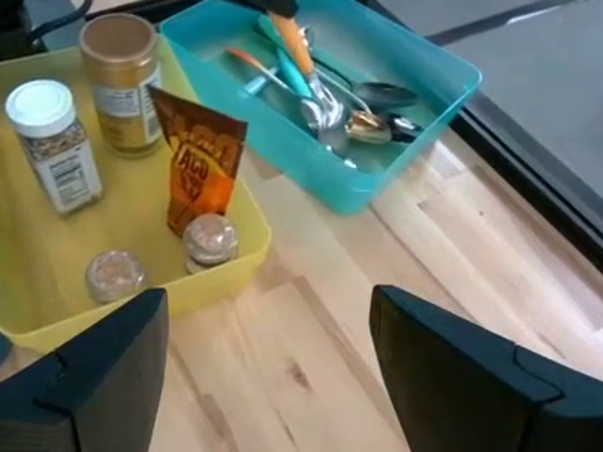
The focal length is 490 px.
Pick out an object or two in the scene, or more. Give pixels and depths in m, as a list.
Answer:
- yellow tray (35, 271): 0.356 m
- brown packet (201, 159): 0.337 m

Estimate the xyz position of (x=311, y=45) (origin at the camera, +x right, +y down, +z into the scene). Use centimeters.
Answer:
(1.0, -20.3, 55.5)

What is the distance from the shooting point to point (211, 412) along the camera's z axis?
1.069 ft

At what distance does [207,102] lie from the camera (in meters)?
0.463

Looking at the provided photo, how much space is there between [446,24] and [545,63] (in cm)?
42.1

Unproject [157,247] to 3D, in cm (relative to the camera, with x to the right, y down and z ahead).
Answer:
(-11.8, 1.8, 38.6)

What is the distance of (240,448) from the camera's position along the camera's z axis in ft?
1.040

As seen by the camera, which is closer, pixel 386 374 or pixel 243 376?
pixel 386 374

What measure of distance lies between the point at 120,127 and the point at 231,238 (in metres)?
0.151

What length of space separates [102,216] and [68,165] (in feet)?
0.207

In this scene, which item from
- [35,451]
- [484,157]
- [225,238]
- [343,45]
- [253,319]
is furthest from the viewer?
[343,45]

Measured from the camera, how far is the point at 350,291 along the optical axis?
39.8 cm

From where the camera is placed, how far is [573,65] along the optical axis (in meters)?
2.129

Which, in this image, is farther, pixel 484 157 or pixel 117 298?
pixel 484 157

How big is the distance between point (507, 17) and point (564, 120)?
630mm

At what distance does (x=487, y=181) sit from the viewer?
0.489m

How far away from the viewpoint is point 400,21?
2.116 m

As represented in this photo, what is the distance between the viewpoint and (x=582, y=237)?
1.496 feet
